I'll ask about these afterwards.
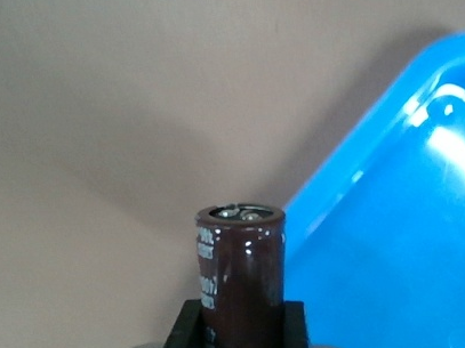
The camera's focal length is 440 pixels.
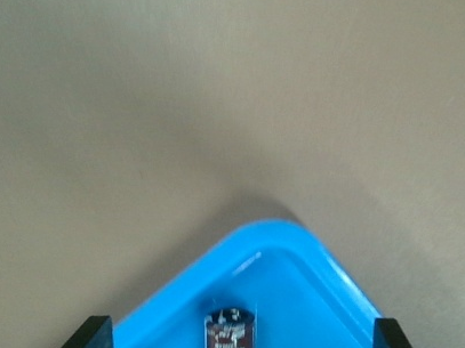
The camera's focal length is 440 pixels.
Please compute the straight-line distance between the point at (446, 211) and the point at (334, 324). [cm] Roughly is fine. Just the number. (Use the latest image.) 10
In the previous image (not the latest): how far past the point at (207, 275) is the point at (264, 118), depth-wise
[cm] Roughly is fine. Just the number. 10
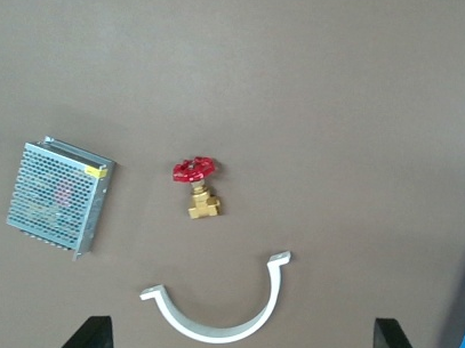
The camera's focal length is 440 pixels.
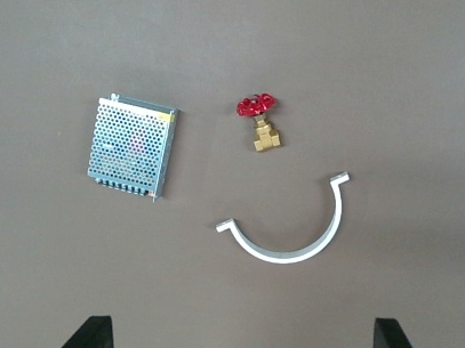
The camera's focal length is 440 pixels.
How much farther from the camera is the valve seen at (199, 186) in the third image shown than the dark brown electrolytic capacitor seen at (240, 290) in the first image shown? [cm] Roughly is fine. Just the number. 40
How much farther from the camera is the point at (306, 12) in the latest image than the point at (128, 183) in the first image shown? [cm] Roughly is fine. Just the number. 32
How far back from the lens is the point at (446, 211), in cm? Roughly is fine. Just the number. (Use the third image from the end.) 26
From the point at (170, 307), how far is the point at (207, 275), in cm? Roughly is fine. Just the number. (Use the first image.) 14
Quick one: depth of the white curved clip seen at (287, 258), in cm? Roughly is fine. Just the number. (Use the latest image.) 63
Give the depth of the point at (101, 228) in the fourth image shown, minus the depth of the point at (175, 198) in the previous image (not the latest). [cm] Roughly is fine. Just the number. 10
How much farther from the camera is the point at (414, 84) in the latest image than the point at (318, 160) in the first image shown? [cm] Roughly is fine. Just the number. 33
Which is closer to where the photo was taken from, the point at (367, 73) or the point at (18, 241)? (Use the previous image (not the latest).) point at (367, 73)
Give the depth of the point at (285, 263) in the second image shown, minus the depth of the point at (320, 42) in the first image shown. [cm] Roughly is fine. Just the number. 4
